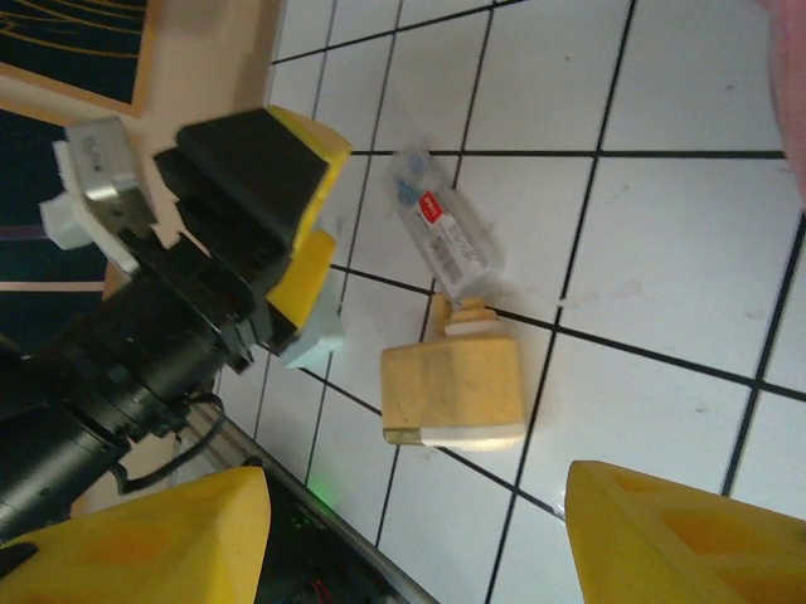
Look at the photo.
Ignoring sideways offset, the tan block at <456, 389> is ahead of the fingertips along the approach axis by 0.157 m.
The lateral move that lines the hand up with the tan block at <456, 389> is 0.027 m right.
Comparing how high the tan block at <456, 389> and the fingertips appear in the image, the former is higher.
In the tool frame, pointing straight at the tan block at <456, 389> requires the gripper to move down.
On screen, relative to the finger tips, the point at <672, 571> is lower.
